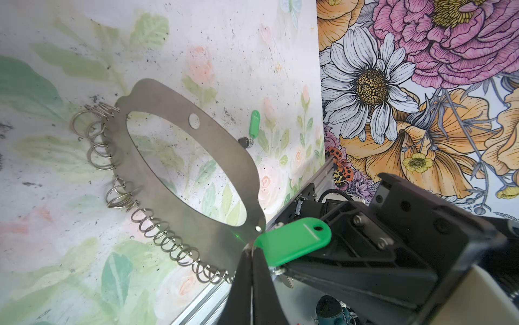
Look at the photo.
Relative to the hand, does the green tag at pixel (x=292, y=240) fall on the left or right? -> Right
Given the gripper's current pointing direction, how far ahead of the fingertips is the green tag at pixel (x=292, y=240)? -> 1.3 centimetres
